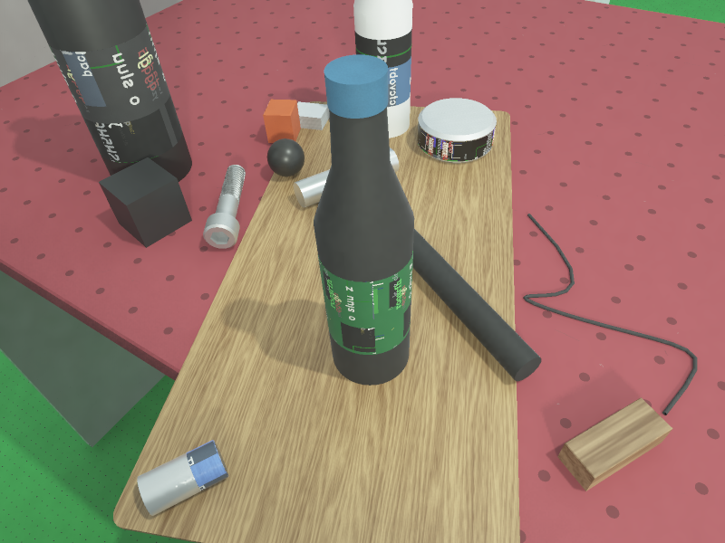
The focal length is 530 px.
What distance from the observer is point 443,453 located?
0.360 m

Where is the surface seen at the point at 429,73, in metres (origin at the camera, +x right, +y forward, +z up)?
(0.091, 0.732, 0.271)

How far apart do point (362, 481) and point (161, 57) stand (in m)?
0.711

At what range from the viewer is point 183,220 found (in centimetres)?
53.2

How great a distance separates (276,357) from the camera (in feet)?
1.374

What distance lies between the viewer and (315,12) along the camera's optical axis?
2.936ft

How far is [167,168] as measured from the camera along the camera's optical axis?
566 mm

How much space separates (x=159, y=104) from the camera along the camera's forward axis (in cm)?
52.7

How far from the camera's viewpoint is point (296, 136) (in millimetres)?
627

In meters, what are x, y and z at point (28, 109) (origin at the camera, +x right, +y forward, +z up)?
(-0.444, 0.711, 0.216)

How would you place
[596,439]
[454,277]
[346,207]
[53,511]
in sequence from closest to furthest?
[346,207]
[596,439]
[454,277]
[53,511]

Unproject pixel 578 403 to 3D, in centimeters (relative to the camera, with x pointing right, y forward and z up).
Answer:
(15.5, 38.4, -9.5)

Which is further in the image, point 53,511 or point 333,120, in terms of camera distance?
point 53,511

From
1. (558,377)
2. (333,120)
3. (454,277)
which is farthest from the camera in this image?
(454,277)

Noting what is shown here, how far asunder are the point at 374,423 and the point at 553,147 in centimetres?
39.3

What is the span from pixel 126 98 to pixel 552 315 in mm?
430

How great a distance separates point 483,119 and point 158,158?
34.6 centimetres

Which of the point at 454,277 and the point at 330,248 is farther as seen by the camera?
the point at 454,277

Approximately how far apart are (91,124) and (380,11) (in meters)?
0.302

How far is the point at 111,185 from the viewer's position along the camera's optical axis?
0.499 metres

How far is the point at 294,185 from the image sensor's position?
53.5 centimetres

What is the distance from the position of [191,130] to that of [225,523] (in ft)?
1.570
